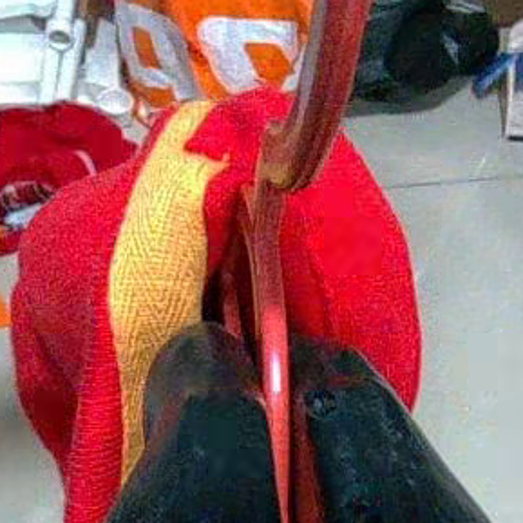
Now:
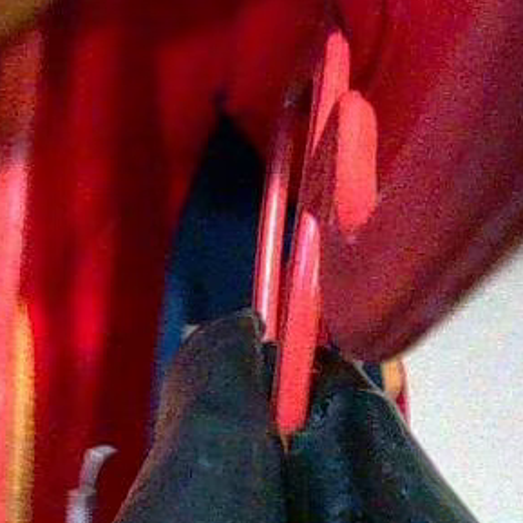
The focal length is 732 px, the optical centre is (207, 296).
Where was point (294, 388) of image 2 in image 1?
moved
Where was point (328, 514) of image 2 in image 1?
on the gripper
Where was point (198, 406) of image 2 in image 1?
on the gripper
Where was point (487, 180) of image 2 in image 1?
on the gripper
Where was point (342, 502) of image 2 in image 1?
on the gripper
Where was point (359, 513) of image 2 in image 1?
on the gripper
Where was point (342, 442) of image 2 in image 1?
on the gripper
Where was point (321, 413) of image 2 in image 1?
on the gripper
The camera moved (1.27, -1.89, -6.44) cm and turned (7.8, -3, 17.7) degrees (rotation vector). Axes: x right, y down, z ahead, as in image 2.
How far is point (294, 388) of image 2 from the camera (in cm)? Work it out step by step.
Same point in image 1: it moved, so can't triangulate
Estimated depth ≈ 7.5 cm
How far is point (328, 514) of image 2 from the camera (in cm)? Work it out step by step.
Same point in image 1: it moves with the camera, so can't triangulate
Estimated depth ≈ 6.3 cm
